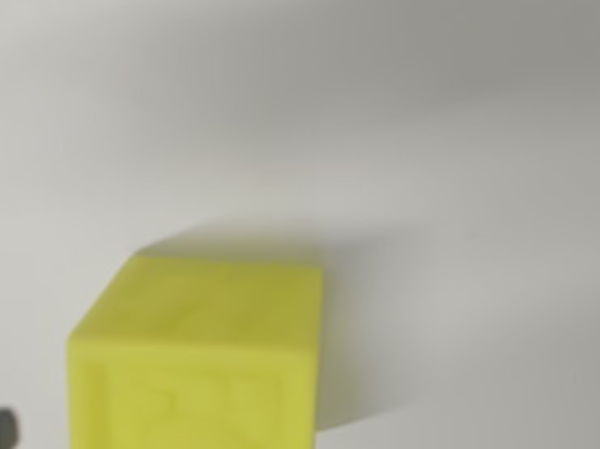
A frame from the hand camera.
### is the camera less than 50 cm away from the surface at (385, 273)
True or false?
True.

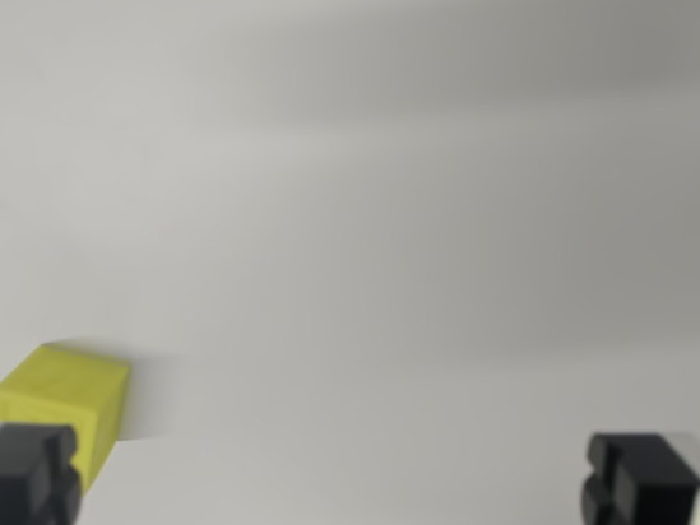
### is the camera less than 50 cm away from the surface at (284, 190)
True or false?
True.

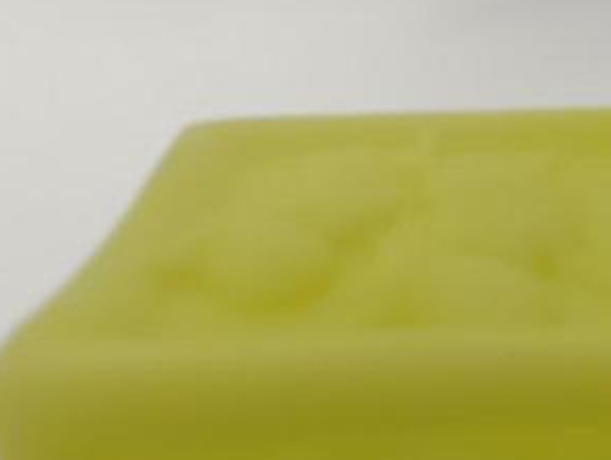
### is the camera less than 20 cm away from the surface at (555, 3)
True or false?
False.

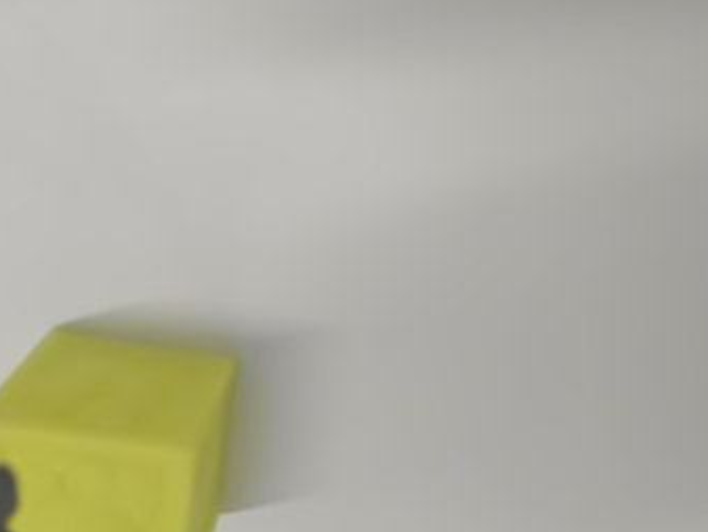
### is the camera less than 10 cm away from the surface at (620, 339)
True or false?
False.

